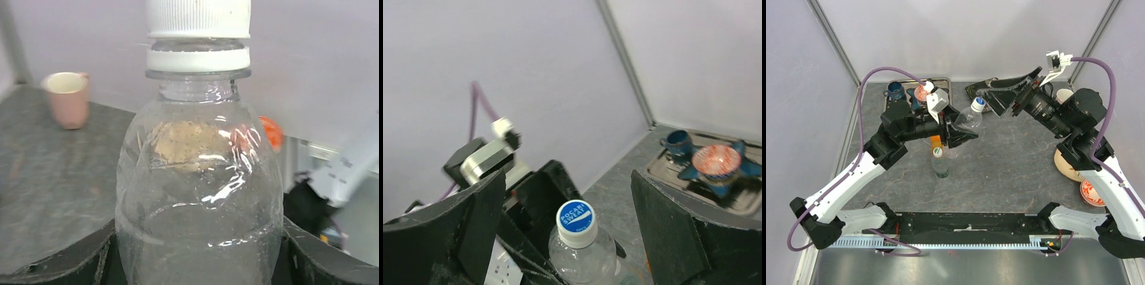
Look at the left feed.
> Looking at this photo, what's the depth of the cap @ (198, 10) in millimetres? Roughly is fine.
76
> How long is it, the pink cup @ (68, 98) in millimetres? Roughly is fine.
125
> How far is the pink cup @ (68, 98) from where the picture was taken in millimetres? Roughly is fine.
649
